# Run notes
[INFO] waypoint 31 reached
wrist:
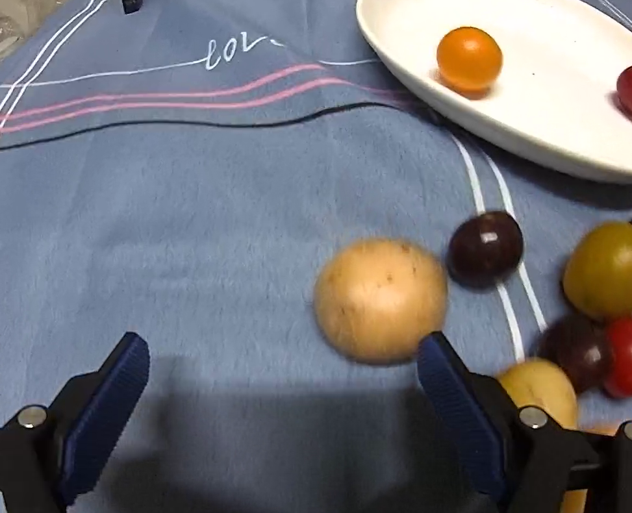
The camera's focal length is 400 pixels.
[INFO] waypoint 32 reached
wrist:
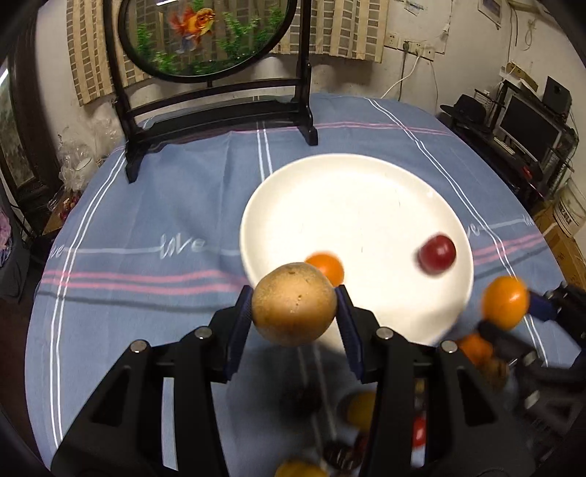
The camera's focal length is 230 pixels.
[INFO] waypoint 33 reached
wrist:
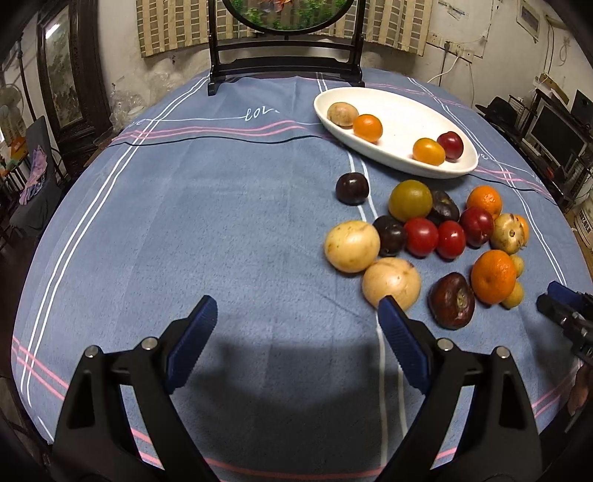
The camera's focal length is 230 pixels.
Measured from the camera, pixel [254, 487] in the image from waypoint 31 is 11.1 cm away.
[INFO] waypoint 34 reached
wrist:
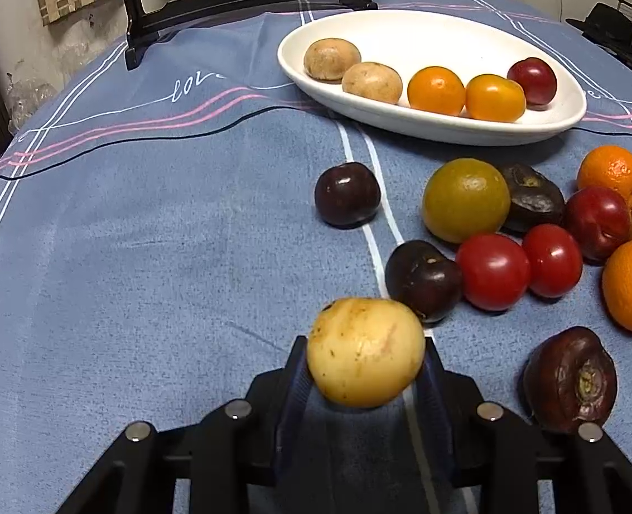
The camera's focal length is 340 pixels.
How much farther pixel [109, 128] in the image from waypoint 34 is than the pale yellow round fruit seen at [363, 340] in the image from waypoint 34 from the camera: 15.0 cm.
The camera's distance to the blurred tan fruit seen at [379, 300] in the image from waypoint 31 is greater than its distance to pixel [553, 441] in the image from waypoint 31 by 5.3 cm.
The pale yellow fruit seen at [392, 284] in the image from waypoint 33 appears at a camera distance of 13.0 cm.
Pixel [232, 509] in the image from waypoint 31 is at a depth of 10.7 cm.
